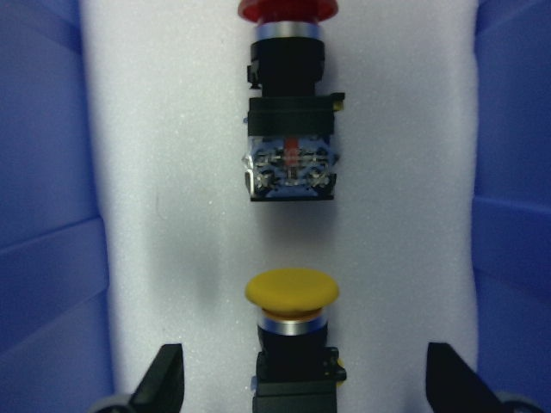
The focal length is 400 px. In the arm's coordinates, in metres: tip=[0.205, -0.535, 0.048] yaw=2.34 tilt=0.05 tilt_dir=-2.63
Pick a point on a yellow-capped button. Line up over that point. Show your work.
Yellow-capped button: pixel (286, 292)
Spot straight below the gripper: (308, 351)
Gap right in the image ≈ -0.008 m
Gap up in the image ≈ 0.023 m
Image right, in the arm's axes = (cos(yaw), sin(yaw)) = (cos(2.34), sin(2.34)) = (-0.696, 0.718)
Image up, in the arm's axes = (-sin(yaw), cos(yaw)) = (-0.718, -0.696)
Move = gap right · image right + gap up · image up = -0.008 · (-0.696, 0.718) + 0.023 · (-0.718, -0.696) = (-0.011, -0.022) m
Target = tip + move = (0.205, -0.535) + (-0.011, -0.022) = (0.194, -0.557) m
Length of the move = √((-0.011)² + (-0.022)²) = 0.025 m
Lined up already (within 0.02 m)? 0.025 ≥ 0.02, so no
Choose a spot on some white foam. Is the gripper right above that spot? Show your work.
White foam: pixel (190, 240)
Spot straight below the gripper: (308, 351)
Gap right in the image ≈ -0.051 m
Gap up in the image ≈ 0.042 m
Image right, in the arm's axes = (cos(yaw), sin(yaw)) = (cos(2.34), sin(2.34)) = (-0.696, 0.718)
Image up, in the arm's axes = (-sin(yaw), cos(yaw)) = (-0.718, -0.696)
Move = gap right · image right + gap up · image up = -0.051 · (-0.696, 0.718) + 0.042 · (-0.718, -0.696) = (0.005, -0.066) m
Target = tip + move = (0.205, -0.535) + (0.005, -0.066) = (0.210, -0.601) m
Length of the move = √(0.005² + (-0.066)²) = 0.066 m
Lined up (within 0.02 m)? 0.066 ≥ 0.02, so no
